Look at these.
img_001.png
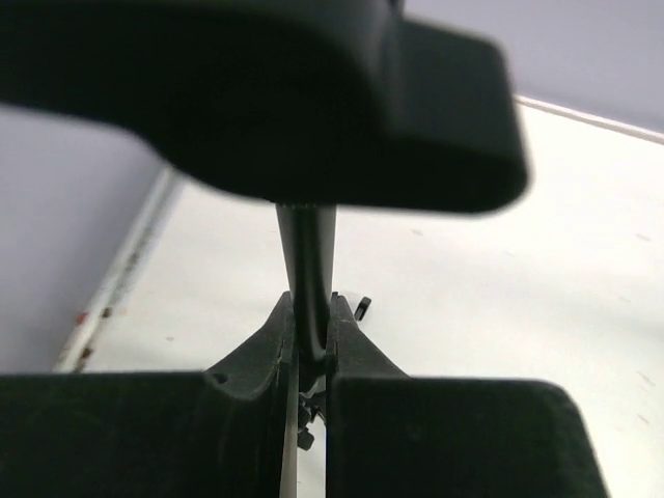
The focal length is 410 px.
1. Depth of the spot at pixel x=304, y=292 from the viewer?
The spot at pixel x=304, y=292 sits about 10.4 cm away.
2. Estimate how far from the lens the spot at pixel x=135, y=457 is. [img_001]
About 3.0 cm.
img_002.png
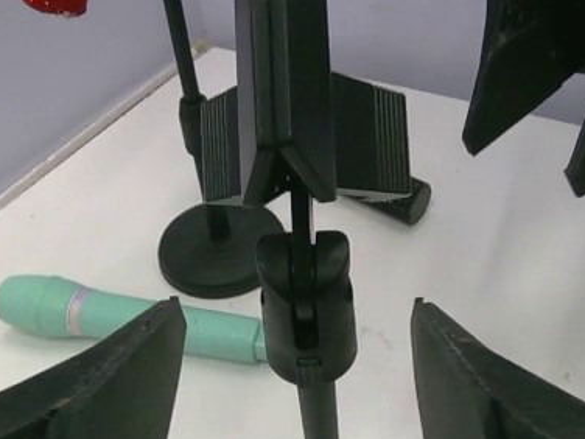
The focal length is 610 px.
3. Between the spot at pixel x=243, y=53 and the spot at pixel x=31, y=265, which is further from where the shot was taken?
The spot at pixel x=31, y=265, by depth.
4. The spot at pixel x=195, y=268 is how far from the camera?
Looks like 50.0 cm.
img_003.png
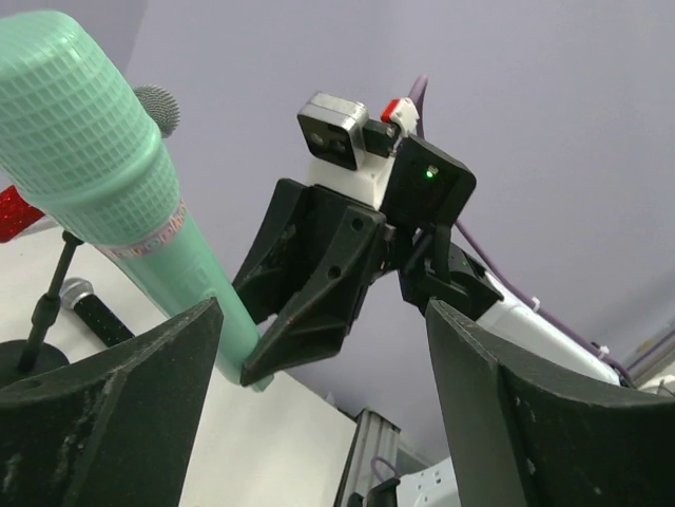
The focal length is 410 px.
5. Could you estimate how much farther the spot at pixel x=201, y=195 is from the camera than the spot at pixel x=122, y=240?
Depth difference is 66.0 cm.
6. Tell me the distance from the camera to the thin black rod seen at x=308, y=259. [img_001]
The camera is 9.3 cm from the thin black rod seen at x=308, y=259.
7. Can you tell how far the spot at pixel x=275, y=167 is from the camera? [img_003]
About 74.9 cm.
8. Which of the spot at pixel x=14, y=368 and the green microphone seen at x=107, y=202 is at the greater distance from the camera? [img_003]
Probably the spot at pixel x=14, y=368.
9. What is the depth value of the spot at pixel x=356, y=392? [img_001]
Somewhere near 3.3 cm.
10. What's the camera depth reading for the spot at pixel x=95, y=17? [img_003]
It's 62.4 cm away.
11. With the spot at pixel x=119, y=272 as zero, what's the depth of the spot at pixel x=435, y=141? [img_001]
Roughly -31.2 cm.
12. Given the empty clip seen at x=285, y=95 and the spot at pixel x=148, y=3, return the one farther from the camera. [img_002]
The spot at pixel x=148, y=3 sits farther back.
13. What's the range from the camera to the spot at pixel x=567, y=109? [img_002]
Approximately 66.5 cm.
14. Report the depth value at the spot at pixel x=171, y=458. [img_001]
Close to 3.1 cm.
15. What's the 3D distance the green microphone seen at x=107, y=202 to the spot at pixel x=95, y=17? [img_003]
About 68.2 cm.
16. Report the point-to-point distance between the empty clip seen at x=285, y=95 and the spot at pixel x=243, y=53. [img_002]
My estimate is 1.0 cm.
